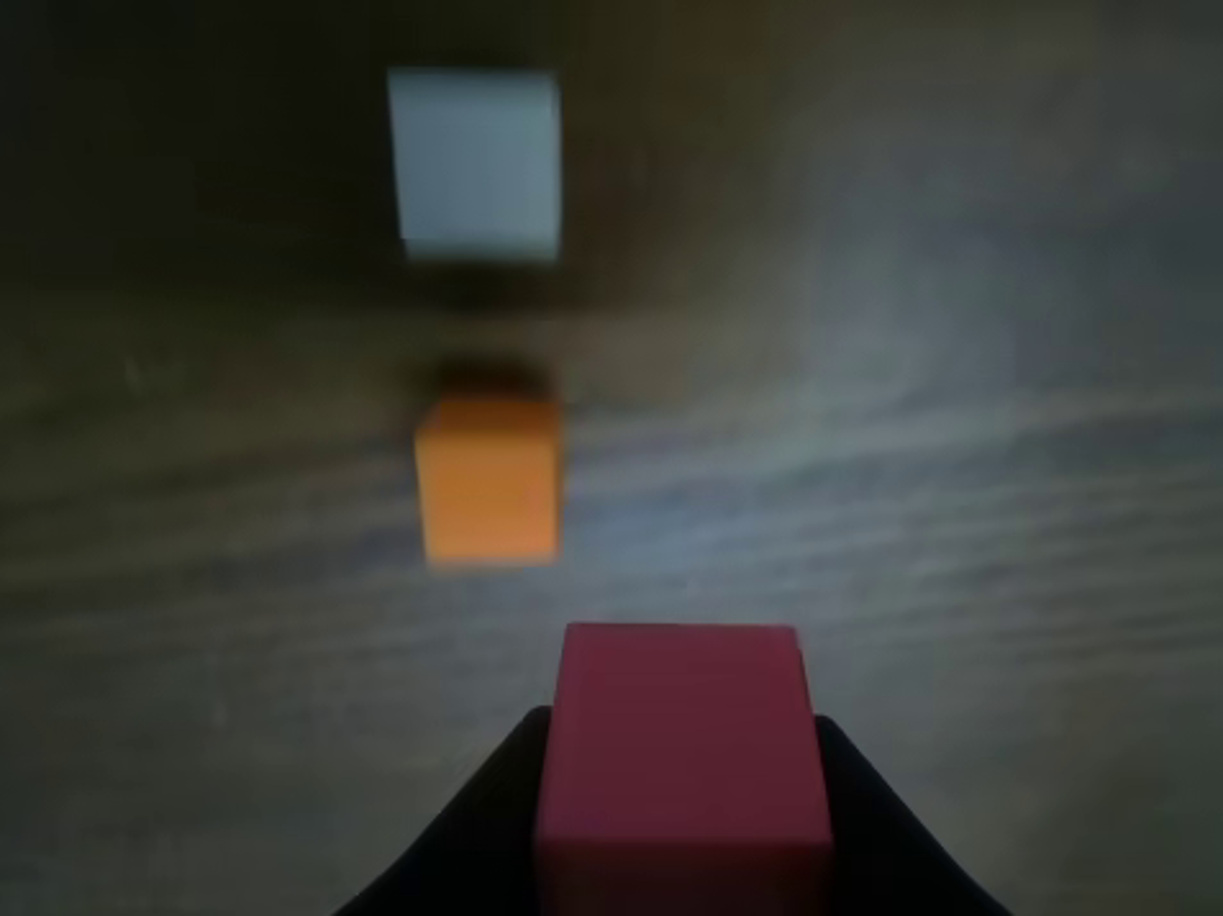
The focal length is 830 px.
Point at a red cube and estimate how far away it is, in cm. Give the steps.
Position in the image: (683, 809)
Edges: (544, 769), (821, 769)
Apparent span = 821 − 544 = 277 px
True span ≈ 2.5 cm
Depth = focal length × true span / apparent span = 830 × 2.5 / 277 = 7.5 cm
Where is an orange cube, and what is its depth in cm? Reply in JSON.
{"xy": [490, 437], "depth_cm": 15.8}
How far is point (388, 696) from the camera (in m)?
0.205
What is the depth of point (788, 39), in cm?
15.8
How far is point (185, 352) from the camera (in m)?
0.169
